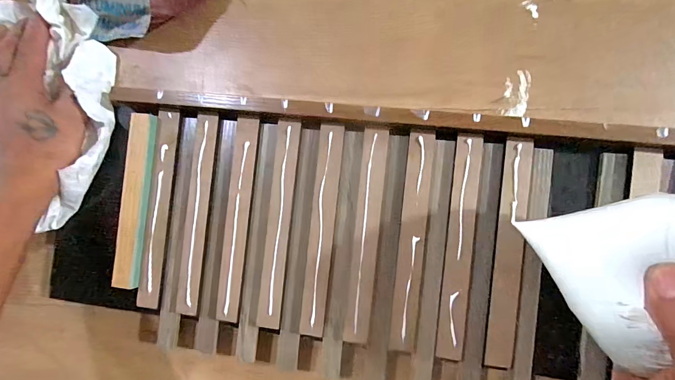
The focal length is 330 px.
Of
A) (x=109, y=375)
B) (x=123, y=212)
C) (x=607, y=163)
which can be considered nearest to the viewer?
(x=607, y=163)

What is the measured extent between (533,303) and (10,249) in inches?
15.83

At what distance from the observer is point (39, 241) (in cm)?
32.7

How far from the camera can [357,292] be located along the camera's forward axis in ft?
0.860

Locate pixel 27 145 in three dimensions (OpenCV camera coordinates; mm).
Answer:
(-254, -36, 269)

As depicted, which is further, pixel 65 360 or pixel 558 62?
pixel 65 360

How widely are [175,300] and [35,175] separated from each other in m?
0.155

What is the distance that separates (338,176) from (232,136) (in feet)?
0.321

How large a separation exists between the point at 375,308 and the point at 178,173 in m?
0.203

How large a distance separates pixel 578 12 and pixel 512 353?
0.279 metres

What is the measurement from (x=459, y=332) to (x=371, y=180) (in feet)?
0.444

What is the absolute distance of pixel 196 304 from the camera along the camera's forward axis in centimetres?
27.8

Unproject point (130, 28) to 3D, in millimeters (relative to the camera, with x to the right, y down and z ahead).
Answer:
(-195, -152, 308)

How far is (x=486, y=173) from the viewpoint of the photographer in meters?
0.258

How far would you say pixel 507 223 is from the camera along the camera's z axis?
0.823 feet

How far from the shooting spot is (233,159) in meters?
0.278

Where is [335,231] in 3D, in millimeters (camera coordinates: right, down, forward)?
(-2, 34, 268)

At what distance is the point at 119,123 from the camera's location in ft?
0.986

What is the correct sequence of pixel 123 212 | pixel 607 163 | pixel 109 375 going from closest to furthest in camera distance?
pixel 607 163
pixel 123 212
pixel 109 375

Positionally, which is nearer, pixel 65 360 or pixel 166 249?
pixel 166 249

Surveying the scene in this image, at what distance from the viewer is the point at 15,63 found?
28.7 cm

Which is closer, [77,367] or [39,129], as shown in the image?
[39,129]

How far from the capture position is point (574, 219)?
0.708ft
